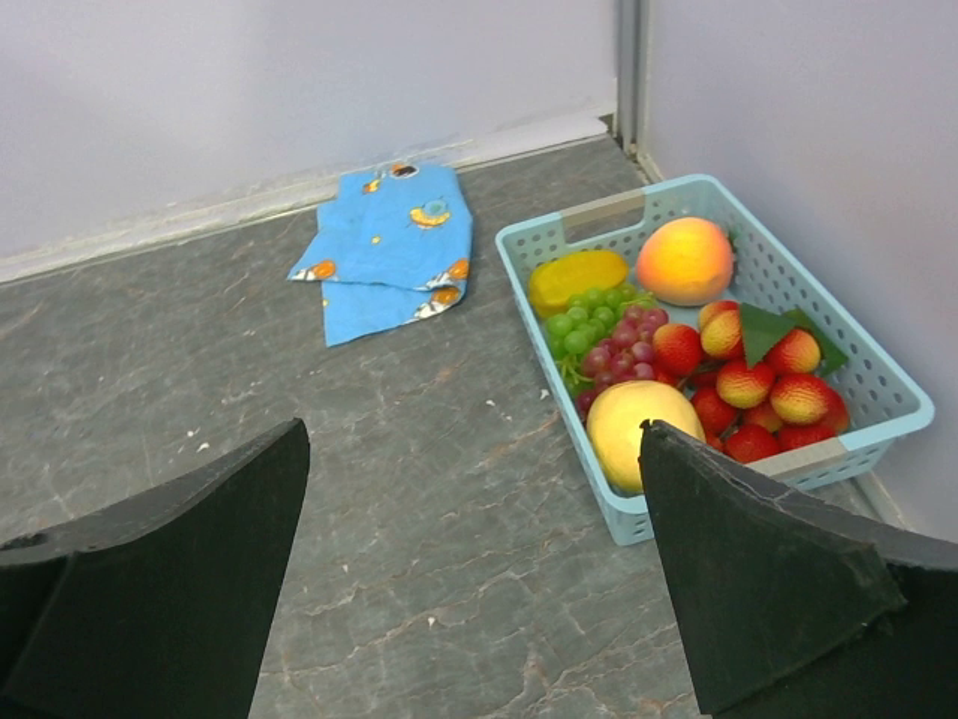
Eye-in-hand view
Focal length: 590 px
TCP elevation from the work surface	0.286 m
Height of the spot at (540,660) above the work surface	0.000 m
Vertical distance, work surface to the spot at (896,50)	0.229 m
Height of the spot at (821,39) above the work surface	0.212 m
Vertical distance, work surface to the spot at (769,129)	0.130 m
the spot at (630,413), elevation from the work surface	0.093 m
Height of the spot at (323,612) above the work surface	0.000 m
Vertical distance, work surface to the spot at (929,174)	0.182 m
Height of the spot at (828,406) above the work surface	0.056 m
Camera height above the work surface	0.409 m
